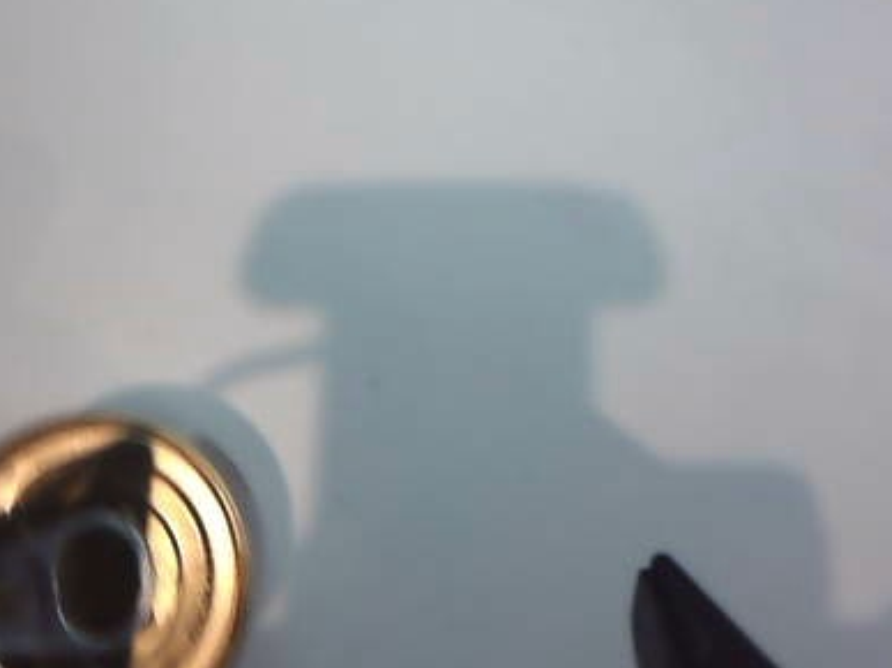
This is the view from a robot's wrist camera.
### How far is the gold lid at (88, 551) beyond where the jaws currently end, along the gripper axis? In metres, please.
0.059

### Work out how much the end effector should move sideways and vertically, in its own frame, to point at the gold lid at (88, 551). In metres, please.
0.042 to the left; 0.067 down

